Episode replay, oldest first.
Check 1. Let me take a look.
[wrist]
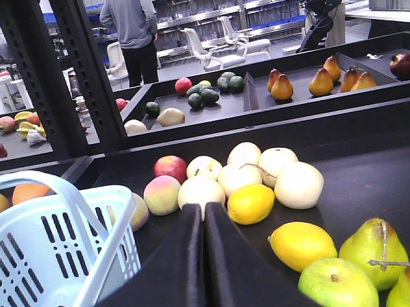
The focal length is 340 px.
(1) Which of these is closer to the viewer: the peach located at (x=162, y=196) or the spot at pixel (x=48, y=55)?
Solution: The peach located at (x=162, y=196).
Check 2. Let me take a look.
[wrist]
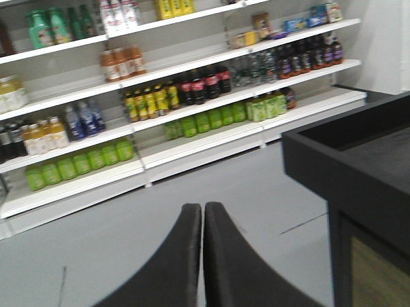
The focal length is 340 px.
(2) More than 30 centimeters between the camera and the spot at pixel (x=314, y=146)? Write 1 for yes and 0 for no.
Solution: 1
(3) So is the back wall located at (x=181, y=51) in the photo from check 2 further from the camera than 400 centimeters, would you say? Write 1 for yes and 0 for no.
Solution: 0
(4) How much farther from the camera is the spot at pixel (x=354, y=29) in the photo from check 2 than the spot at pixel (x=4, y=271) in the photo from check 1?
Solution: 226 centimeters.
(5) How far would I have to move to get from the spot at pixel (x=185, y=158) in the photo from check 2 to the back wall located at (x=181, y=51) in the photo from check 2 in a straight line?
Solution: ~81 centimeters.
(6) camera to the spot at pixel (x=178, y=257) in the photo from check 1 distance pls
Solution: ~8 centimeters.
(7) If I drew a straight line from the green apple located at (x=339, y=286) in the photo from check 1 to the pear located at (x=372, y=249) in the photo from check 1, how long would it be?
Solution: ~7 centimeters.
